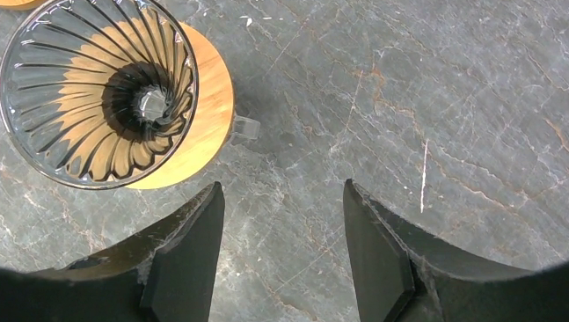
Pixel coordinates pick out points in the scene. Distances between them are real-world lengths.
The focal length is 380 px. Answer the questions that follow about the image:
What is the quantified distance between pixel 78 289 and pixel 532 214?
16.04 inches

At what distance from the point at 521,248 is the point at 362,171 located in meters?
0.17

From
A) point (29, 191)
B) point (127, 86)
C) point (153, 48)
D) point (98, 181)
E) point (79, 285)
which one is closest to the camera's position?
point (79, 285)

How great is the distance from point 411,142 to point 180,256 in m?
0.31

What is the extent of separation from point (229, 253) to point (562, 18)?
1.281 feet

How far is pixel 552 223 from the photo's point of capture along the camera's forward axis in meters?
0.36

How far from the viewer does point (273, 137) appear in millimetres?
356

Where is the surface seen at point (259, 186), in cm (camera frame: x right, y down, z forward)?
(-2.3, 2.3, 35.5)

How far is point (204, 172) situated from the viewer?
1.164ft

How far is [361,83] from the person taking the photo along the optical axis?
35.6 cm

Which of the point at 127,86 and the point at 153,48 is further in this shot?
the point at 127,86

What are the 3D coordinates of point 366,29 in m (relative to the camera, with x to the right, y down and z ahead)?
(0.078, -0.125, 0.356)

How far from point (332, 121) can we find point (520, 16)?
21.0 cm

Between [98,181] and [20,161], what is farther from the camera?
[20,161]

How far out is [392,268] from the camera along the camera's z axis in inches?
3.25

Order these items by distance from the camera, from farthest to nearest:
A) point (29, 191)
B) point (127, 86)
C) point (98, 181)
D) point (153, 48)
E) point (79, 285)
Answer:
point (29, 191) > point (127, 86) > point (153, 48) > point (98, 181) > point (79, 285)

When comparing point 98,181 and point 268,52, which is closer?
point 98,181

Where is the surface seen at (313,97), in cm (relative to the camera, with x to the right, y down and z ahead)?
(2.7, -6.0, 35.6)

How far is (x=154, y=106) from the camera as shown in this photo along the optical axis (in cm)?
27.2

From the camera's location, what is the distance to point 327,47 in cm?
35.6

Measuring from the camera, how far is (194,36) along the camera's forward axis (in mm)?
260

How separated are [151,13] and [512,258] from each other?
1.211ft

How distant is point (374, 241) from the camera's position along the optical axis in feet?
0.33
